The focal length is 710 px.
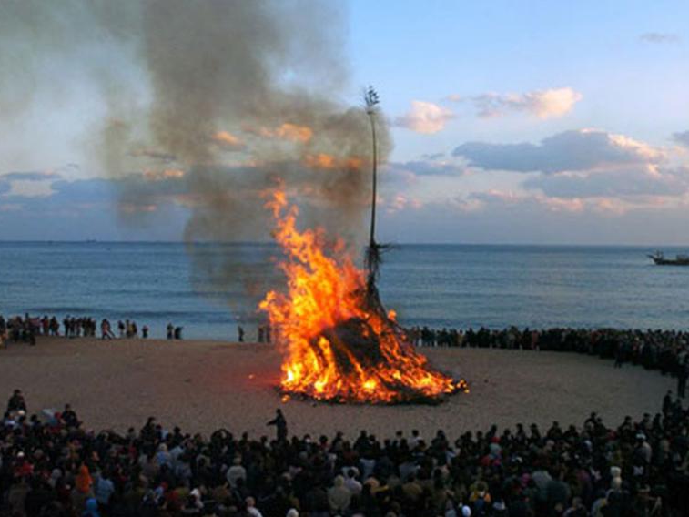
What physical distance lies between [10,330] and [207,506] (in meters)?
29.2

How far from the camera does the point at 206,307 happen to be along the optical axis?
245 ft

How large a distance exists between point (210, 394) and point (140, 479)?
13.4 metres

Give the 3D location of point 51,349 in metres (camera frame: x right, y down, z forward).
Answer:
(-13.90, 4.30, 34.27)

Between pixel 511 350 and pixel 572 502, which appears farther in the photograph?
pixel 511 350

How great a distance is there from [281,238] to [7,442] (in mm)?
12884

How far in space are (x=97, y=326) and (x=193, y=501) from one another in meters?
53.0

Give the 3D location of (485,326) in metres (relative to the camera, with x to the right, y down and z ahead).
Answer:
(12.17, 5.86, 61.28)

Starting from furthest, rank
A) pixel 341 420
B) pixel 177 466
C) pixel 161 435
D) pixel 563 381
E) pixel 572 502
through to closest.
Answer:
pixel 563 381 > pixel 341 420 > pixel 161 435 > pixel 177 466 > pixel 572 502

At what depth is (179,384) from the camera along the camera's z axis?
26.2 metres

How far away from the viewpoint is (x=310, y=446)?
14.0 meters

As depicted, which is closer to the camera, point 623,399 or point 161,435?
point 161,435

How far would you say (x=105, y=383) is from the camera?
26.3 m

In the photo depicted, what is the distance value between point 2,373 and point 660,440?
23772 millimetres

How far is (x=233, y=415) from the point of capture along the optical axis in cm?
2155

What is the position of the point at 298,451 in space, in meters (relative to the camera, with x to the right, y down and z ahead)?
(-0.90, 3.75, 13.87)

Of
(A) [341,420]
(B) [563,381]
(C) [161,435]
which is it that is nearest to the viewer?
(C) [161,435]

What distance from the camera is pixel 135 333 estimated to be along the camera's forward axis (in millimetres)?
41566

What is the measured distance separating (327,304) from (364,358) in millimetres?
2564

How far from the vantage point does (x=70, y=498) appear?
11.0 m

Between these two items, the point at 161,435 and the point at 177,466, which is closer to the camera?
the point at 177,466

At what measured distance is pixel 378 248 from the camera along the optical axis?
24.6 m

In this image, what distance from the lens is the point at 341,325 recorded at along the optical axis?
2407cm
